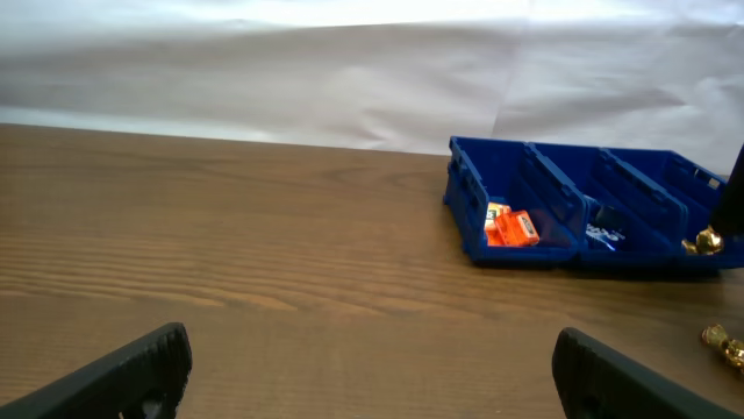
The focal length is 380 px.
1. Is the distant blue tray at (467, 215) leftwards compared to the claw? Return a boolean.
False
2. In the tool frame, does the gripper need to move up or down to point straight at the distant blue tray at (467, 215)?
Down.
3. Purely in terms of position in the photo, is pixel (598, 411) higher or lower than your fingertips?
Lower.
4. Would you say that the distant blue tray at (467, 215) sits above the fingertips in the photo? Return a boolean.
True.
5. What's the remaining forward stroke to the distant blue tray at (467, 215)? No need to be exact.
Approx. 11 in.
